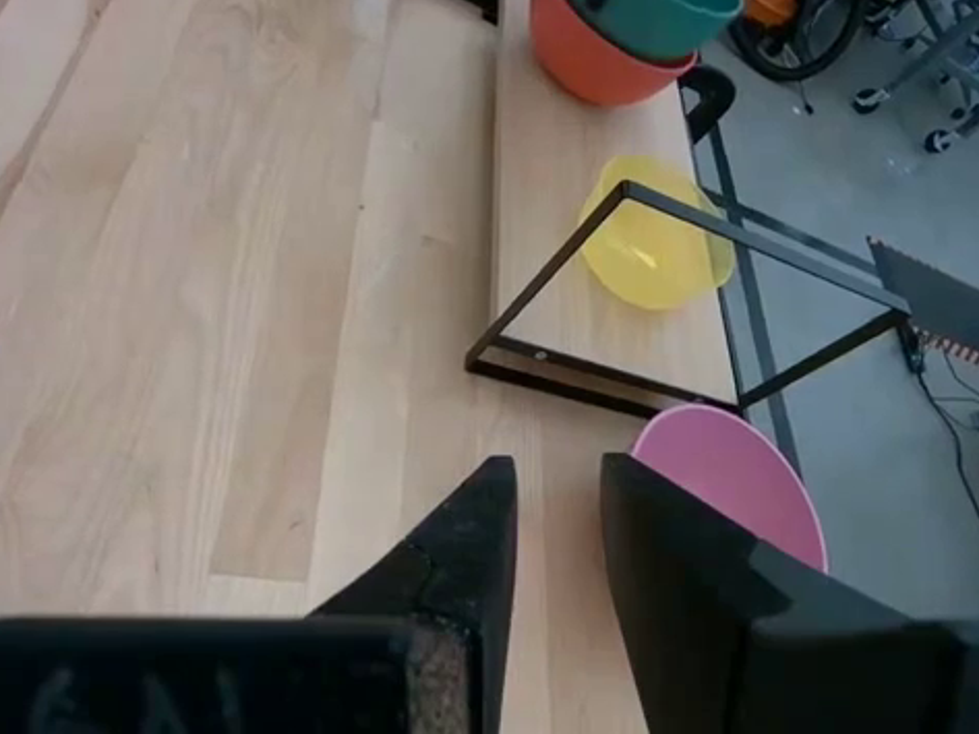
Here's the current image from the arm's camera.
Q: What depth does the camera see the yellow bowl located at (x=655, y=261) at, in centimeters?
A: ~51 centimeters
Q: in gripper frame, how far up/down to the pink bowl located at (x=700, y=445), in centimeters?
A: 14 centimeters down
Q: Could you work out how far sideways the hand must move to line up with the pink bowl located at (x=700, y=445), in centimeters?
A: 13 centimeters to the right
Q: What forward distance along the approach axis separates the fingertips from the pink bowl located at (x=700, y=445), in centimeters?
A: ~29 centimeters
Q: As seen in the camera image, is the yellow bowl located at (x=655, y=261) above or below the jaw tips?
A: above
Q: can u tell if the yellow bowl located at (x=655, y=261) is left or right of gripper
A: right
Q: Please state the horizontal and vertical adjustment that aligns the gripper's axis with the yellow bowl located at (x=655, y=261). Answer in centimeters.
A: 12 centimeters to the right; 5 centimeters down
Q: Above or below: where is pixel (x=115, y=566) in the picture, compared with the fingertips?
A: below
